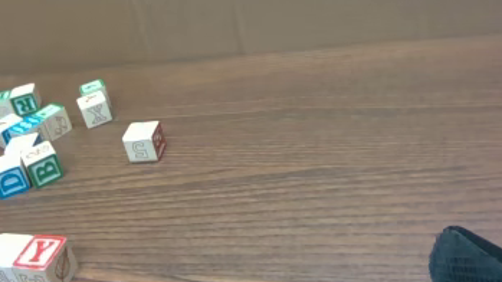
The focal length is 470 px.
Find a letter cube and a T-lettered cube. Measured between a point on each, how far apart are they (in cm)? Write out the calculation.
Letter cube: at (9, 180), depth: about 45.6 cm
T-lettered cube: at (144, 137), depth: about 45.4 cm
Difference in the image plane: about 14.0 cm
Depth difference = 45.6 - 45.4 = 0.2 cm
Straight-line distance = sqrt(difference in the image plane^2 + depth difference^2) = sqrt(14.0^2 + 0.2^2) = 14.0 cm
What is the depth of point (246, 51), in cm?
65.1
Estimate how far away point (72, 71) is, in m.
0.754
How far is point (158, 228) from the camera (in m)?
0.376
